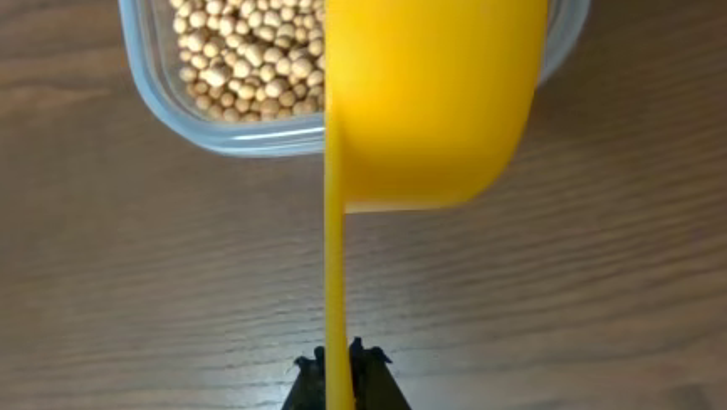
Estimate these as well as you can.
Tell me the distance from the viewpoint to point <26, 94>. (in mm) 275 mm
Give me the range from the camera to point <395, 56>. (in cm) 9.3 cm
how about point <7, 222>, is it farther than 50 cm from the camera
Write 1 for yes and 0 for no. 0
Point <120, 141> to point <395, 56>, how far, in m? 0.219 m
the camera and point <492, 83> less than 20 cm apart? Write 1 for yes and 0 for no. 1
